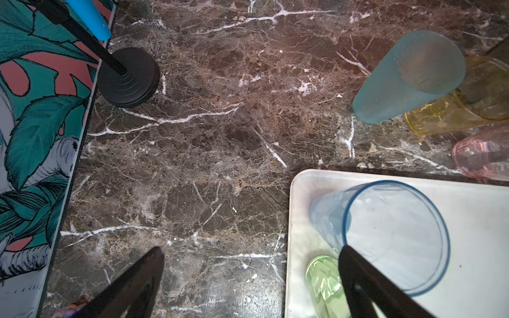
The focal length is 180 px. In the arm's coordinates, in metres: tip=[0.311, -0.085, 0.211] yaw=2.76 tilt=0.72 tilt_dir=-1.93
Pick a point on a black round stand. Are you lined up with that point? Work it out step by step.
Black round stand: at (128, 89)
Spot straight below the gripper: (252, 220)
Offset right in the image ≈ -0.224 m
Offset up in the image ≈ 0.211 m
Image right, in the arm's axes = (cos(yaw), sin(yaw)) = (cos(2.76), sin(2.76)) = (-0.928, 0.372)
Image up, in the arm's axes = (-sin(yaw), cos(yaw)) = (-0.372, -0.928)
Move = offset right × image right + offset up × image up = -0.224 × (-0.928, 0.372) + 0.211 × (-0.372, -0.928) = (0.129, -0.279) m
Target = tip + move = (0.311, -0.085) + (0.129, -0.279) = (0.440, -0.364) m
Length of the move = √(0.129² + (-0.279)²) = 0.307 m
Lined up (within 0.02 m)? 0.307 ≥ 0.02, so no
